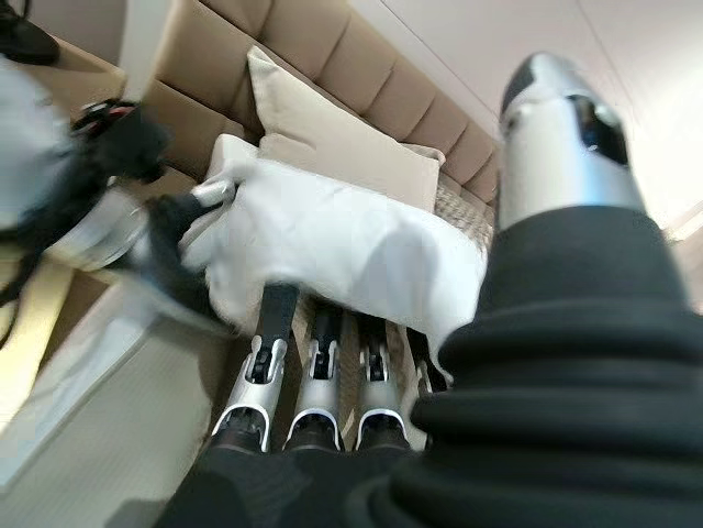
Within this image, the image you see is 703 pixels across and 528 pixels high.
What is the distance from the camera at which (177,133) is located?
932mm

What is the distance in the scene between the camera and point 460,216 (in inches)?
50.10

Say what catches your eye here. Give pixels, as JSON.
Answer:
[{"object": "beige pillow", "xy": [331, 132]}, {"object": "duvet", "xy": [342, 243]}, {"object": "padded headboard", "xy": [331, 50]}]
